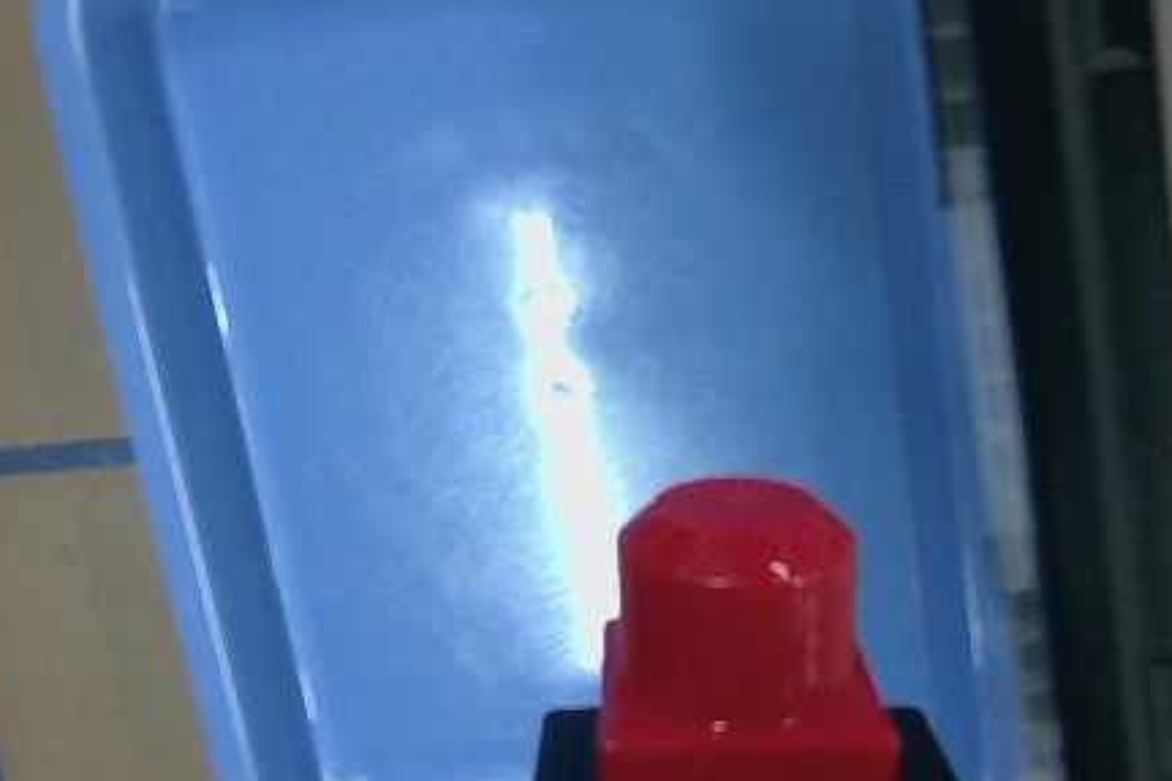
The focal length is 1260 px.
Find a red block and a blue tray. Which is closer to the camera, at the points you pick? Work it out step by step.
Red block: pixel (738, 719), depth ≈ 13.2 cm
Blue tray: pixel (305, 219), depth ≈ 38.0 cm
Depths: 13.2 < 38.0
Answer: red block
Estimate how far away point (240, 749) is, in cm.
38.9
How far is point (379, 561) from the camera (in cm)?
40.7
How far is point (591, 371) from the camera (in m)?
0.391
